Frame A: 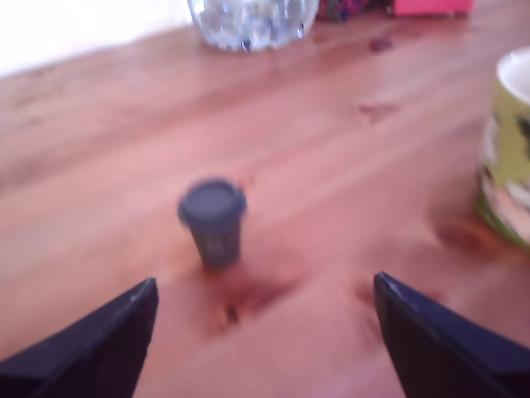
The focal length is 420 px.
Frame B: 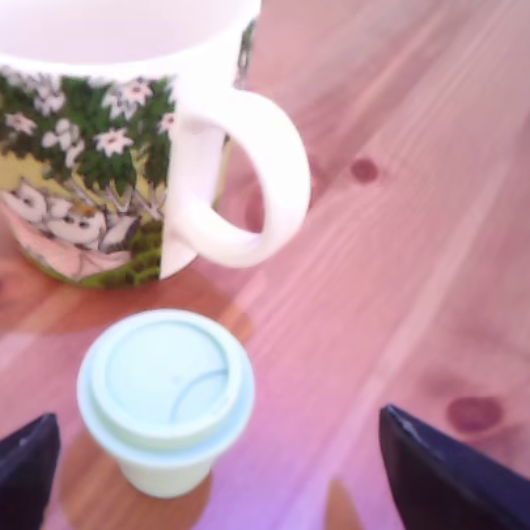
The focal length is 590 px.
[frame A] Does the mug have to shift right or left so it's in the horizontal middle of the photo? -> Left.
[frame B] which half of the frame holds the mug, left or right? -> Left.
